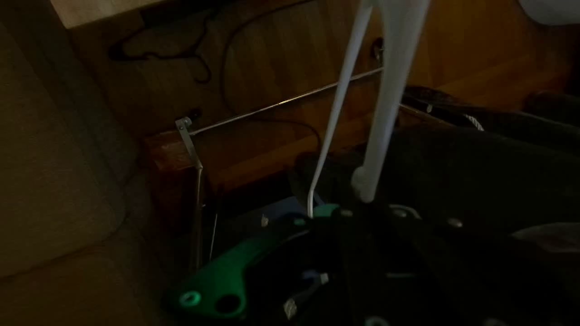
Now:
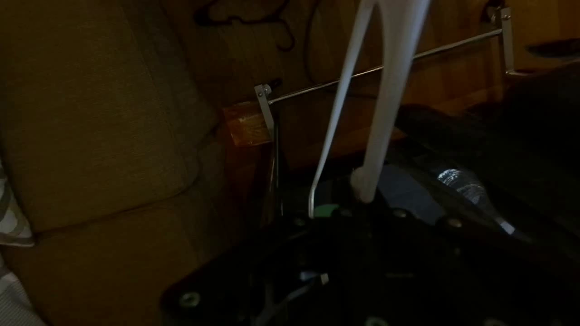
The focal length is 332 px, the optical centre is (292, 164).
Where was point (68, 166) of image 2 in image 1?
out of view
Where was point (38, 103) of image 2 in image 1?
out of view
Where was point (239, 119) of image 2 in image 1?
[162, 147]
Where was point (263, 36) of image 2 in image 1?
[180, 70]
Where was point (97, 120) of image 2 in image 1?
[19, 182]
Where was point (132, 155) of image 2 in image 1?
[59, 209]
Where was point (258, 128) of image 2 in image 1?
[181, 153]
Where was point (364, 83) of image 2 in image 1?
[277, 109]
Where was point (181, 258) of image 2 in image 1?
[116, 294]
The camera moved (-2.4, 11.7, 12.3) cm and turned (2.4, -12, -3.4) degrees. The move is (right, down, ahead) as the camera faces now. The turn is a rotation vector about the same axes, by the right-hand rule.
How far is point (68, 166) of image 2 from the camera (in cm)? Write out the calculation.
Match in image 1: out of view, so can't triangulate
Estimated depth ≈ 63.7 cm
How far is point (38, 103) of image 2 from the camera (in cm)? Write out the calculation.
Match in image 1: out of view, so can't triangulate
Estimated depth ≈ 59.4 cm
